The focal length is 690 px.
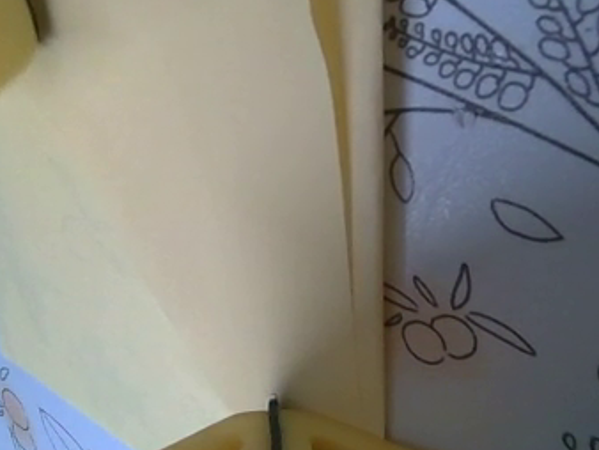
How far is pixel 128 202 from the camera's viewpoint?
0.327ft

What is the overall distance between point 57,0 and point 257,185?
0.04 meters

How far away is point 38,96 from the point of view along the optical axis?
0.344ft

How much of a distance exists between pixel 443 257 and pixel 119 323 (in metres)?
0.06

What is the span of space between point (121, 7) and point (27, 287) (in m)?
0.07

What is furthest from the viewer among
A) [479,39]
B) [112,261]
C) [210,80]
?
[112,261]

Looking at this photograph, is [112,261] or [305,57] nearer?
[305,57]

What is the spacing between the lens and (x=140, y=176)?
0.10m

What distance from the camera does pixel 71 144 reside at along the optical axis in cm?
10.4

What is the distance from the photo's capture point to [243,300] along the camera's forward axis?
90 mm

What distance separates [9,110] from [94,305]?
0.117 ft

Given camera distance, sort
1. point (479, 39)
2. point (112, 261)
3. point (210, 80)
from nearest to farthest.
1. point (479, 39)
2. point (210, 80)
3. point (112, 261)

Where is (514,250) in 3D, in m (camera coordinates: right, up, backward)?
(0.020, -0.002, -0.064)

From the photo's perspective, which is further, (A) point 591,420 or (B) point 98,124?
(B) point 98,124

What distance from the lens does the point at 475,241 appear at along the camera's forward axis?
66 mm

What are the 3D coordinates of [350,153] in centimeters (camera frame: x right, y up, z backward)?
(0.5, 0.7, -7.1)

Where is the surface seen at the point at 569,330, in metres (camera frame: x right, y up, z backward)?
(0.024, -0.009, -0.064)

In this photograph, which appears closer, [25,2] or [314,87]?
[314,87]

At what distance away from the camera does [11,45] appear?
0.303 feet

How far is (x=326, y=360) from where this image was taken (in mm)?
84

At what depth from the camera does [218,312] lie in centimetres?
9.5
